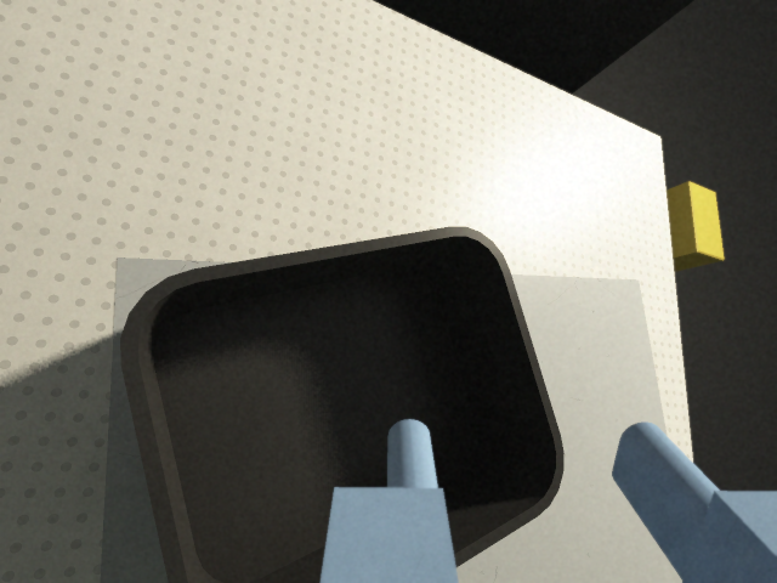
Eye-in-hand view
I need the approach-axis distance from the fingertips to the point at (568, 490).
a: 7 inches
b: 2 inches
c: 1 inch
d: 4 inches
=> a
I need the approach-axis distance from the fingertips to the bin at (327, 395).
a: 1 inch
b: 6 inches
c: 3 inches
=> b
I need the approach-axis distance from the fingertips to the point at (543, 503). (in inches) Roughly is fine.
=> 4 inches
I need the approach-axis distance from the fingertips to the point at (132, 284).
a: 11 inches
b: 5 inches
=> b
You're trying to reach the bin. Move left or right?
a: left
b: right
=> a
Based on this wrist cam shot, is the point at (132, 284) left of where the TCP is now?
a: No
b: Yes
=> b
